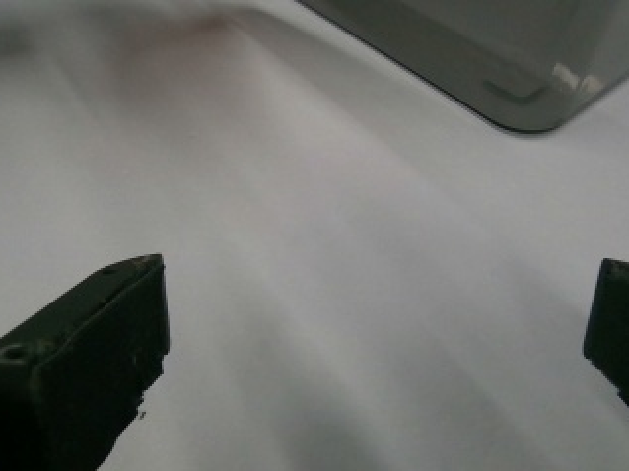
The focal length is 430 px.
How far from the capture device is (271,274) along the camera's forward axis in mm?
151

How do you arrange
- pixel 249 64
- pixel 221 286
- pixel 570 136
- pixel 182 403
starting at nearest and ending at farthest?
1. pixel 182 403
2. pixel 221 286
3. pixel 570 136
4. pixel 249 64

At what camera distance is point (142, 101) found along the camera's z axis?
217 mm

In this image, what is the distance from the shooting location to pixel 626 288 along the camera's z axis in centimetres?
7.2

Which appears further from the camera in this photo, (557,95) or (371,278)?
(557,95)

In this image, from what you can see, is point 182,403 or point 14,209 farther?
point 14,209

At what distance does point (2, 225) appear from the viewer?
0.179m

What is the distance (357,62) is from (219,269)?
13.0 centimetres

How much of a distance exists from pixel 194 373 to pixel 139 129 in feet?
0.410

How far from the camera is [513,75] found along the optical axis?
196 millimetres

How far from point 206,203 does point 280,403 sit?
85mm

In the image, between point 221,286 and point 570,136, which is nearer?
point 221,286

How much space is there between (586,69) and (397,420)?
182 millimetres

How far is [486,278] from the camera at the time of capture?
0.141m

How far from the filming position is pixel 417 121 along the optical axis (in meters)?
0.187

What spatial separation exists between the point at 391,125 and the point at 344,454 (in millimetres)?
132

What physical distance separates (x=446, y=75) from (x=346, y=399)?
155mm

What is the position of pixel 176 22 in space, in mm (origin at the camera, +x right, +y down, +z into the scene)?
(-82, -127, 257)

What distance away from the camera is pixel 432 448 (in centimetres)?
11.4

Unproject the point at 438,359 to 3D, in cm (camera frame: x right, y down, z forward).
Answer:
(3.8, 3.8, 12.8)

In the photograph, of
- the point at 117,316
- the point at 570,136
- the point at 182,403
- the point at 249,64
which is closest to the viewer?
the point at 117,316

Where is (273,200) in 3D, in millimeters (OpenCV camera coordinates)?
(-16, -14, 171)

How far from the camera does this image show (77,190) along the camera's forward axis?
0.186 metres
